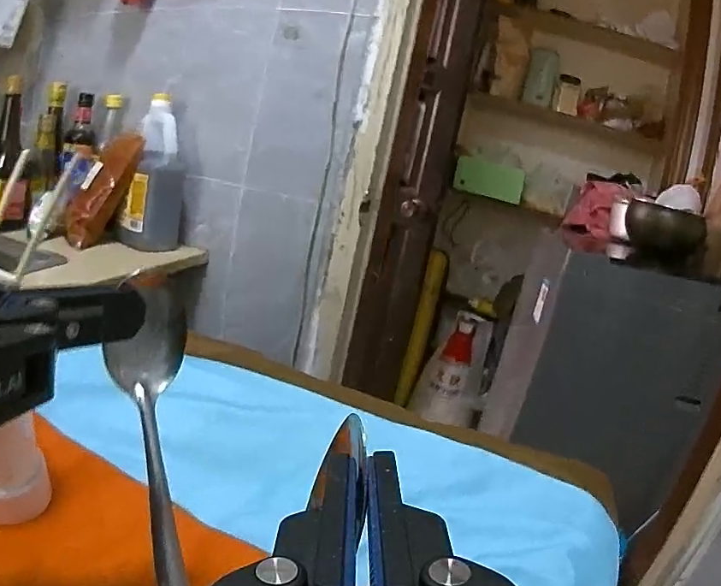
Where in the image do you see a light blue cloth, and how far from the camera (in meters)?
(274,427), 0.363 meters

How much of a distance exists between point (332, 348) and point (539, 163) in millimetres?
1433

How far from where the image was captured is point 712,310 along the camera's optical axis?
968 mm

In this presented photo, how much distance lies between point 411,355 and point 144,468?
5.081 ft

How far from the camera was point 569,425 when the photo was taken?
1.093 metres

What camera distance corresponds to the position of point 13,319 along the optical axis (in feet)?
0.391

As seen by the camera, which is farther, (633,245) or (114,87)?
(633,245)

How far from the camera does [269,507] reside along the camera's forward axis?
0.299 m

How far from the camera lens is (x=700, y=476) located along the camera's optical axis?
738 millimetres

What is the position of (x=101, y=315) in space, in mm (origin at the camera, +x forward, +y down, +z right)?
(158, 6, -85)

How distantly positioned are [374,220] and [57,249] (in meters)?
0.502

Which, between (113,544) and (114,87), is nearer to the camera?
(113,544)

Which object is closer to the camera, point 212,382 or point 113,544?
point 113,544

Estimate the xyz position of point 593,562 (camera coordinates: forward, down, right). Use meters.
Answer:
(0.292, 0.177, 0.158)

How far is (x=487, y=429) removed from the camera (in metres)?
1.448

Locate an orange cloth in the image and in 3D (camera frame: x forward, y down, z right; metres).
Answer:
(103, 529), at (0.245, 0.129, -0.143)

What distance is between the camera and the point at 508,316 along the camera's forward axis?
1.651 m

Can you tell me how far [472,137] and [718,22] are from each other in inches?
44.28

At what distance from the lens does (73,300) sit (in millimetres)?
150
